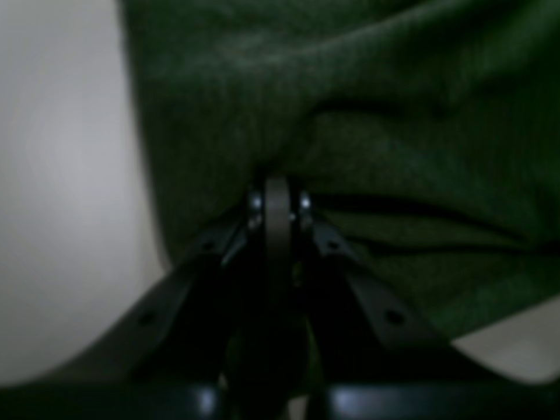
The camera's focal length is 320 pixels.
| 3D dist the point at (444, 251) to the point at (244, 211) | 91 mm. |
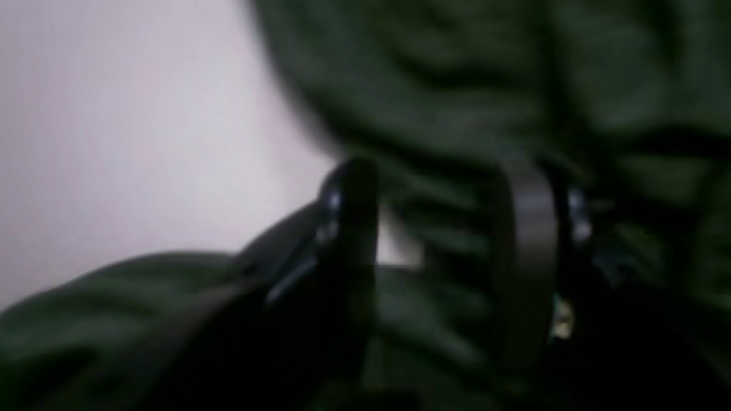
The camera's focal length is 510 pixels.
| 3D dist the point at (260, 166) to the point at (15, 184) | 72 mm. |
